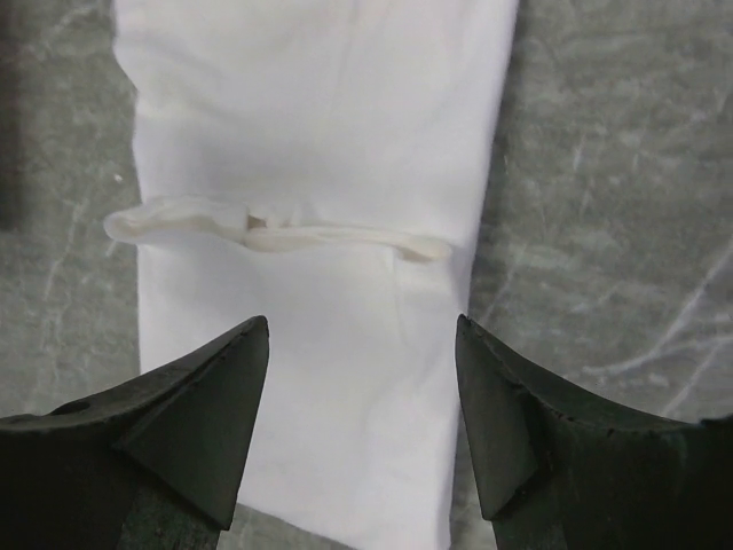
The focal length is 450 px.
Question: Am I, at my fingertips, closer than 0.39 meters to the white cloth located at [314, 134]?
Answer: yes

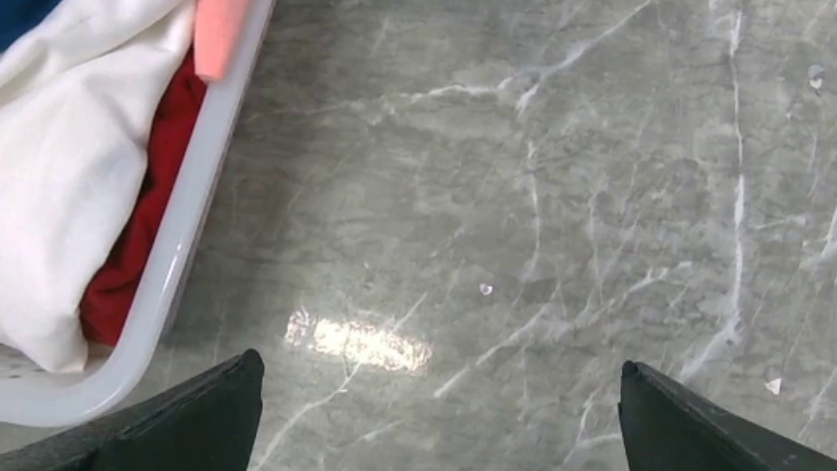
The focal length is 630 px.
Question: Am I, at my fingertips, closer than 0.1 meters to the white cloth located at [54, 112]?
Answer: no

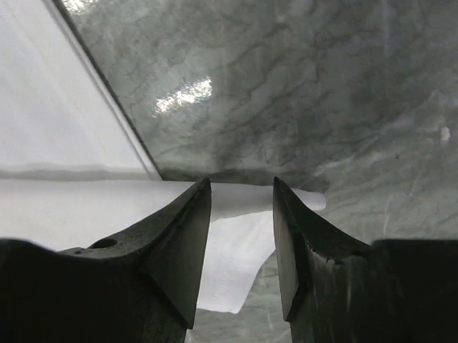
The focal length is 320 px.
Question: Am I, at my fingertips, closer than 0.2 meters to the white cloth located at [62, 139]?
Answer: yes

